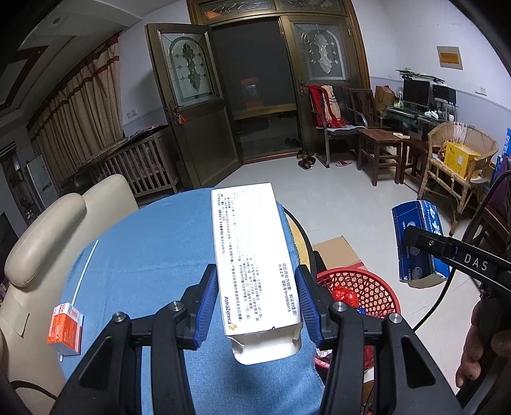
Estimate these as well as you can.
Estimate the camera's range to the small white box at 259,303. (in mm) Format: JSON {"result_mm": 98}
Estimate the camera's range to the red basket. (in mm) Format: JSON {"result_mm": 394}
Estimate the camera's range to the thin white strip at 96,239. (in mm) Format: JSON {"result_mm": 654}
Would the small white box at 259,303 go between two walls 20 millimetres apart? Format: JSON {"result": false}
